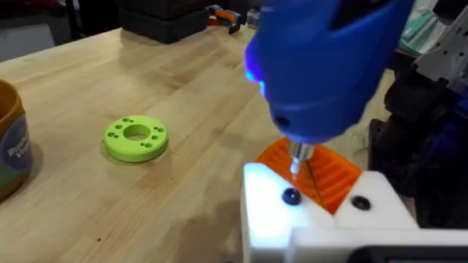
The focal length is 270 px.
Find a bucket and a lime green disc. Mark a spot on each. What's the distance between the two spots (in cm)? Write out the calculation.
Bucket: at (11, 139), depth ≈ 26.9 cm
Lime green disc: at (135, 137), depth ≈ 40.7 cm
Gap across the image ≈ 7.6 cm
Depth gap = 40.7 - 26.9 = 13.8 cm
Total distance = √(gap across the image² + depth gap²) = √(7.6² + 13.8²) = 15.8 cm
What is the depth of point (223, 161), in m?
0.403
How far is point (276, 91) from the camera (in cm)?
9.8
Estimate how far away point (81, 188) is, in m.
0.324
